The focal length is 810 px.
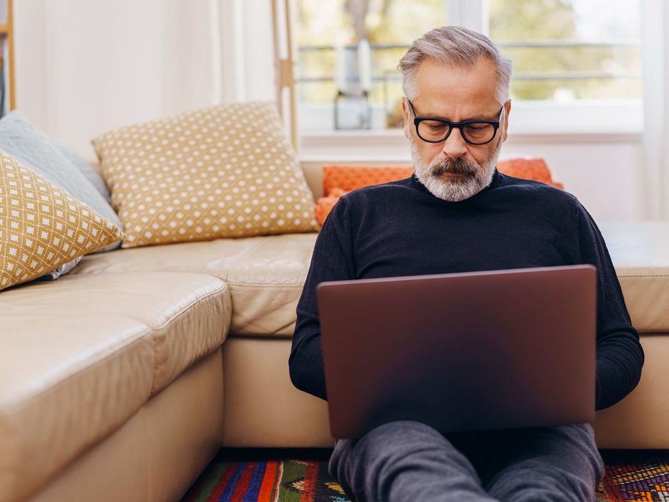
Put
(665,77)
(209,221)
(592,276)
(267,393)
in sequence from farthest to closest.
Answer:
(665,77) > (209,221) > (267,393) > (592,276)

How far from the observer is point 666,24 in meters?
3.16

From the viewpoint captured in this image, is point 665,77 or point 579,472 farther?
point 665,77

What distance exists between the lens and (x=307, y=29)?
3.66 m

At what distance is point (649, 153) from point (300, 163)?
1.57m

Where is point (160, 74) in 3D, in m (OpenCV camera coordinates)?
(-0.75, -0.76, 3.51)

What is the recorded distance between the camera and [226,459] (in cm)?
178

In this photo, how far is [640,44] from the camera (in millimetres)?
3265

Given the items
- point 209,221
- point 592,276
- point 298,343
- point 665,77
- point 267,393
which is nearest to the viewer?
point 592,276

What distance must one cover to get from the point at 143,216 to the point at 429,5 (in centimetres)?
195

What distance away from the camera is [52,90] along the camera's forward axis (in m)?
3.55

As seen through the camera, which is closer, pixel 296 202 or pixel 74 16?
pixel 296 202

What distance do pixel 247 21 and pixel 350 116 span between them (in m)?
0.60

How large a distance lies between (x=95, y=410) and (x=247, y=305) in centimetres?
67

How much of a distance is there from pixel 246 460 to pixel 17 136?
95 cm

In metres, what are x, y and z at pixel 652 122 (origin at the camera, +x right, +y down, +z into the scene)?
(1.29, -0.52, 3.26)

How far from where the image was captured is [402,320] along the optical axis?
92 cm

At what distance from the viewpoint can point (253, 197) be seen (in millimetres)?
2240

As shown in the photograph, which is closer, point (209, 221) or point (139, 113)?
point (209, 221)

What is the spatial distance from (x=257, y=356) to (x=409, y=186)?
571 mm

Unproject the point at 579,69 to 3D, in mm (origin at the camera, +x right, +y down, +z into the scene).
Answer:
(1087, -803, 3567)

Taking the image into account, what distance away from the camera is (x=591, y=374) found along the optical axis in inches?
37.8

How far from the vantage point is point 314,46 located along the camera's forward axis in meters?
3.66
